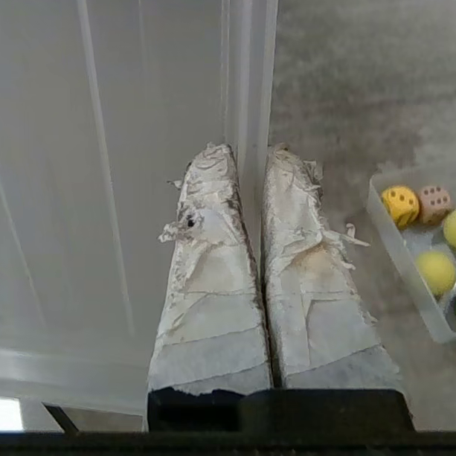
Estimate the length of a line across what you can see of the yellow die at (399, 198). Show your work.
True span ≈ 6.4 cm
Edge pixels: (392, 186), (412, 221)
Span in pixels = √((412 − 392)² + (221 − 186)²) = 40 px
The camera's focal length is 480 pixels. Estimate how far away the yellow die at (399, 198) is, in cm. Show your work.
Distance = focal length × true span ÷ span in pixels = 480 × 6.4 ÷ 40 = 76.8 cm
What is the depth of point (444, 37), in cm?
103.3
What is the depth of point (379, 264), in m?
0.749
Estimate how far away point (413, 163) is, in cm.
85.4
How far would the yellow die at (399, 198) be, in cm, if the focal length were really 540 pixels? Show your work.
Distance = focal length × true span ÷ span in pixels = 540 × 6.4 ÷ 40 = 86.4 cm
